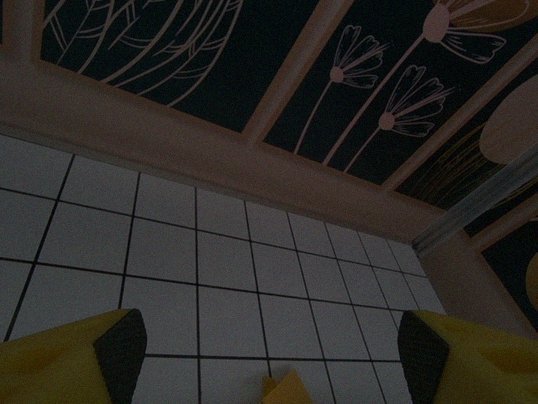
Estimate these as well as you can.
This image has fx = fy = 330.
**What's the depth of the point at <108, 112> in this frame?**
Estimated at 51.8 centimeters.

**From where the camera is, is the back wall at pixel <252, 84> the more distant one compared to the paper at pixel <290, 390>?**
yes

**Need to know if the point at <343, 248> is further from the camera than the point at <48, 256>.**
yes

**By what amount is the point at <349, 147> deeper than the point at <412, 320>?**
It's 56.3 centimeters deeper.

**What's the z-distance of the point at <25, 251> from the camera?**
The depth is 38.7 centimeters.

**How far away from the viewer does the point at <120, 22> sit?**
It's roughly 43.2 centimeters from the lens.

